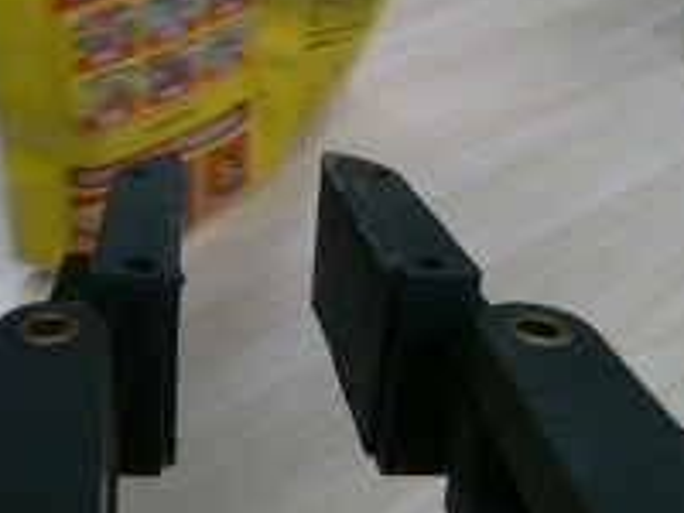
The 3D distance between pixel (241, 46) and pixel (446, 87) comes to 0.132 metres.
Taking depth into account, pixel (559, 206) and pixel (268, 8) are 0.136 metres apart.
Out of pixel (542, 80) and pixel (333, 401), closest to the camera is pixel (333, 401).
